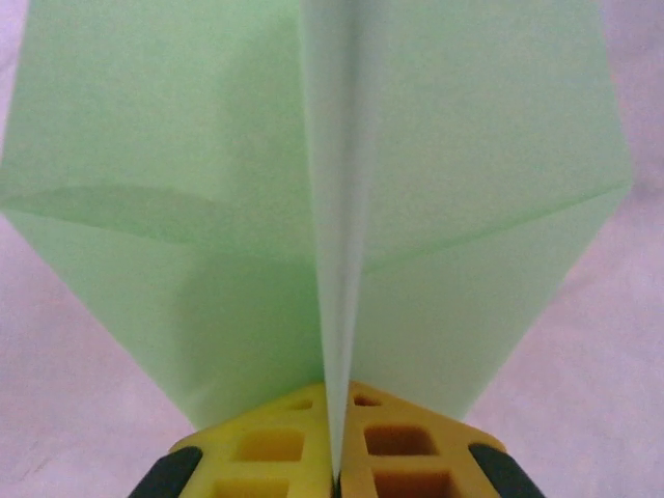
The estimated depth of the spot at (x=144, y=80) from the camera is 13 cm.
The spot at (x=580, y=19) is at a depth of 12 cm.
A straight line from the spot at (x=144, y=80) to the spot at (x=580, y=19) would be 14 cm long.
